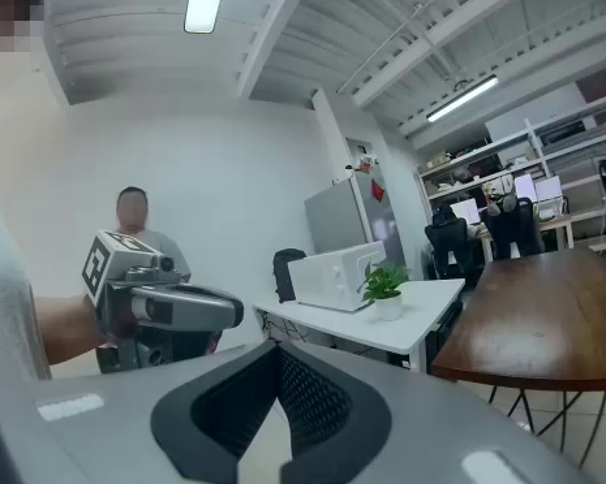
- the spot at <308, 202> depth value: 1.723m
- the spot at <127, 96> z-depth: 1.107m
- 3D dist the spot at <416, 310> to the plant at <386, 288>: 0.150m
